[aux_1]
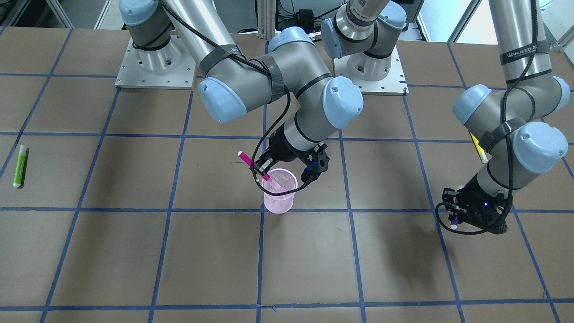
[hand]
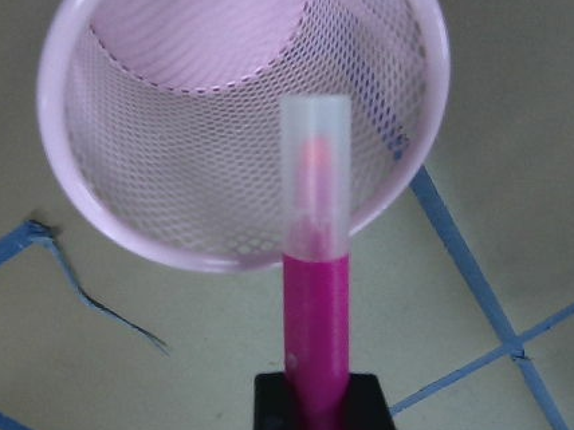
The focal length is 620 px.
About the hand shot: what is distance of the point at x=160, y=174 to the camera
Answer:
Roughly 6.7 inches from the viewpoint.
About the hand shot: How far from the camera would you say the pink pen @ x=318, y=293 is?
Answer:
Its depth is about 5.6 inches.
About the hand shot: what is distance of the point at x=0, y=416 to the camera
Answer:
About 12.3 inches from the camera.
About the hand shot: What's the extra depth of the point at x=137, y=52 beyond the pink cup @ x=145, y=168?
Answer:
Around 1.7 inches deeper.
